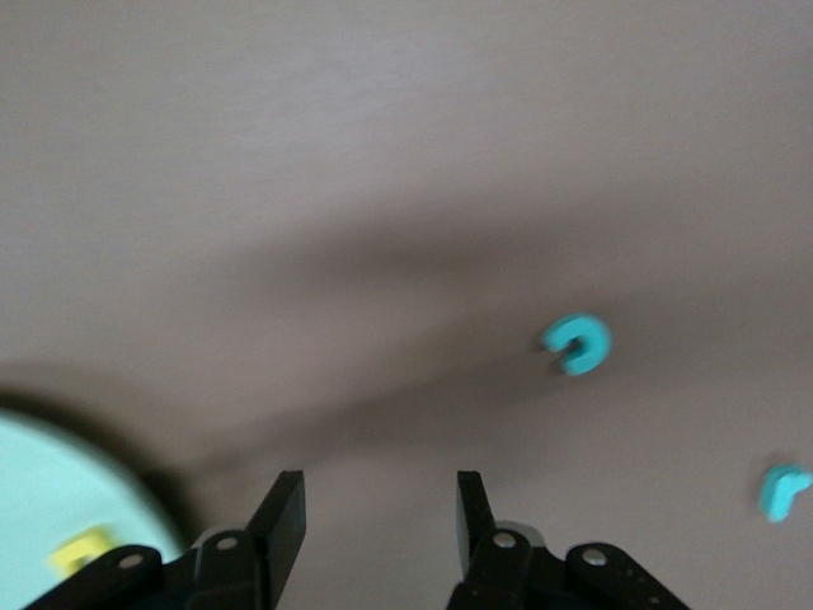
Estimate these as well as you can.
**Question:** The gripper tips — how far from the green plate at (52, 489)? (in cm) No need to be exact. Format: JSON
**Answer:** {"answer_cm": 16}

